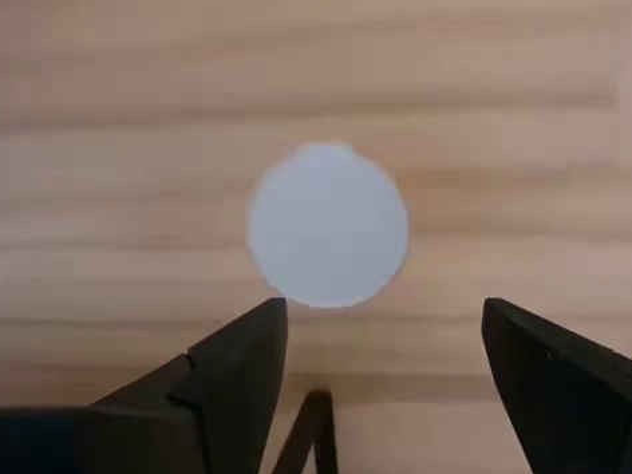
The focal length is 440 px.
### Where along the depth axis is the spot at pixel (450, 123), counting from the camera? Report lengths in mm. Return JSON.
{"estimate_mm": 176}

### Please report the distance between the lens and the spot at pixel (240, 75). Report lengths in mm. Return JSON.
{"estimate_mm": 191}

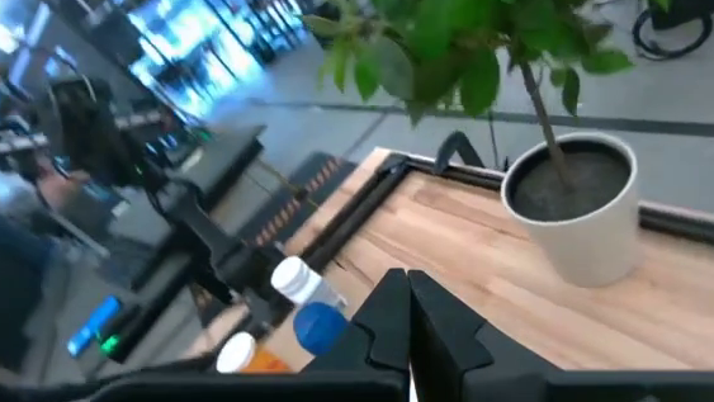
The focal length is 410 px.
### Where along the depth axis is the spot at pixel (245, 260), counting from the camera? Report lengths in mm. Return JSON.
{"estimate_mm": 721}

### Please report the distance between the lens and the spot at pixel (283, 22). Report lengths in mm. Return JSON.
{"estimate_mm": 5026}

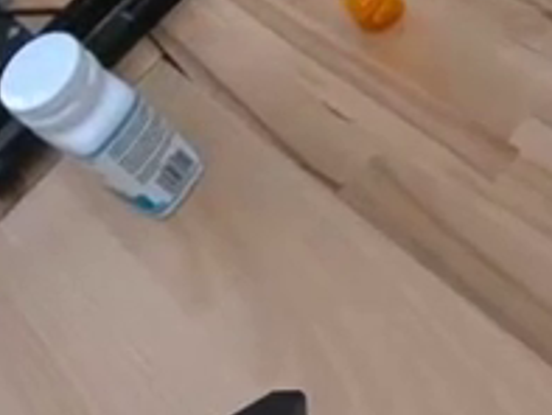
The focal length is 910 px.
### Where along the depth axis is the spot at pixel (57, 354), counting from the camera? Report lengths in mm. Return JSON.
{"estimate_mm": 426}

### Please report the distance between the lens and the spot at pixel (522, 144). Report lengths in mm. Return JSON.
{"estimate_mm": 546}

